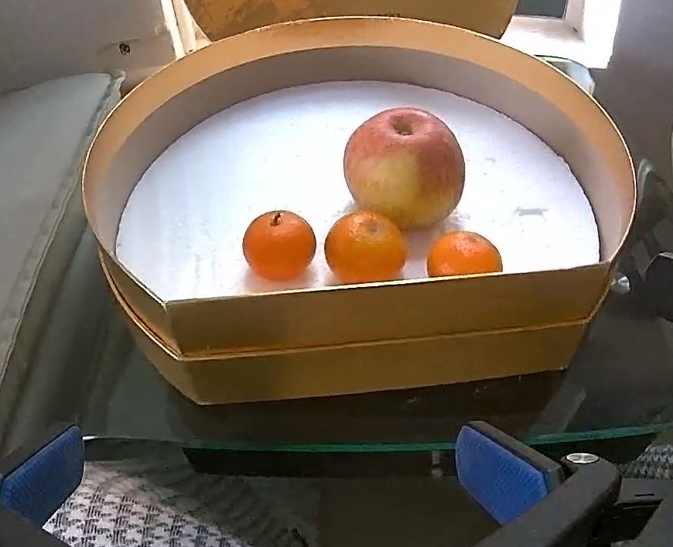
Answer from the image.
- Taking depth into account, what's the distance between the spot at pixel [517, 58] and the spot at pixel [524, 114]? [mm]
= 48
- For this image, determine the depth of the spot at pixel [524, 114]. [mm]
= 460
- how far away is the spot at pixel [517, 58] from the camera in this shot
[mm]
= 439
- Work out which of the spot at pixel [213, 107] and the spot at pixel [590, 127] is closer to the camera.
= spot at pixel [590, 127]
